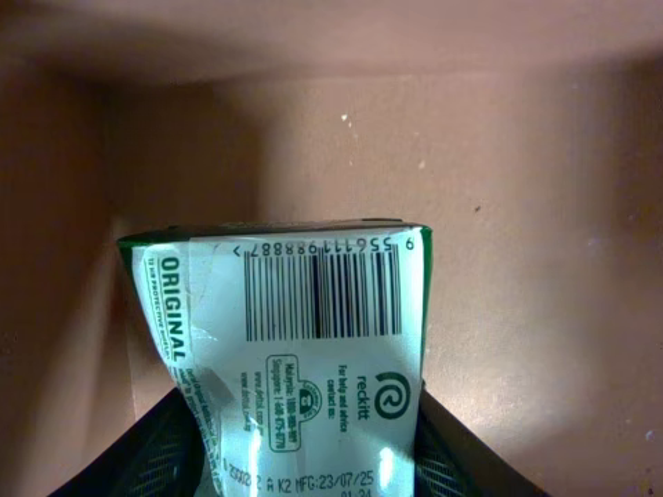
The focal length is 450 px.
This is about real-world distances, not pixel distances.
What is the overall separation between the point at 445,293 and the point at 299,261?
3.14 inches

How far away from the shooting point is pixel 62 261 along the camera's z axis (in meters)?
0.111

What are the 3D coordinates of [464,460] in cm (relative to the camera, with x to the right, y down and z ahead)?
(1.9, 3.0, 6.4)

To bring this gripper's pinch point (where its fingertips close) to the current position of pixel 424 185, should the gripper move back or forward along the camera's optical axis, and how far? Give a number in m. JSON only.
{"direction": "forward", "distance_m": 0.039}

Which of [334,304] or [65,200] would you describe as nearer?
[334,304]

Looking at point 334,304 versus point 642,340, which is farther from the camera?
point 642,340

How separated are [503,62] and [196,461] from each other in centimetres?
12.1

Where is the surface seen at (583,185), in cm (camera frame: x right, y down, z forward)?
(7.3, -1.8, 13.4)

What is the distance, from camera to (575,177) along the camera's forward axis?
0.134m

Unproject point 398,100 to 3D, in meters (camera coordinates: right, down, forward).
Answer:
(0.019, -0.042, 0.129)

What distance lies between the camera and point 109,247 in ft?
0.435

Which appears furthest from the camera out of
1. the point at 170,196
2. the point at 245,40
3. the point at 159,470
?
the point at 170,196

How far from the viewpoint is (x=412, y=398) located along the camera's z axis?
3.00 inches

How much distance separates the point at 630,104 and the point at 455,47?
0.060m

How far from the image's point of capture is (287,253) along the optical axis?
71mm

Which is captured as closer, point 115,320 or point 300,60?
point 300,60

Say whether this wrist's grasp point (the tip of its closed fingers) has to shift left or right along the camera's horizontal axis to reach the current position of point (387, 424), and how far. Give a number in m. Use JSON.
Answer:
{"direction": "right", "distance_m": 0.017}

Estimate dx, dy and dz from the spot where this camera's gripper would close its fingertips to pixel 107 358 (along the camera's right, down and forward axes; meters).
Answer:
(-0.060, -0.001, 0.035)

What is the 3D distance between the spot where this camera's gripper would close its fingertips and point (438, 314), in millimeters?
62

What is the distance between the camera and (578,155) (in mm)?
133

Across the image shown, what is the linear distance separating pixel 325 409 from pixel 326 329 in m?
0.014

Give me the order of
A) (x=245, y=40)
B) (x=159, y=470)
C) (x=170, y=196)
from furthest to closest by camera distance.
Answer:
(x=170, y=196)
(x=245, y=40)
(x=159, y=470)

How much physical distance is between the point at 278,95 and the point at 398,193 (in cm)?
4.5

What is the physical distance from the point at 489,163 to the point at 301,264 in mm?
84

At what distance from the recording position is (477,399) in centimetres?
14.5

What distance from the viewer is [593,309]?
0.461 ft

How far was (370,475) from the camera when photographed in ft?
0.253
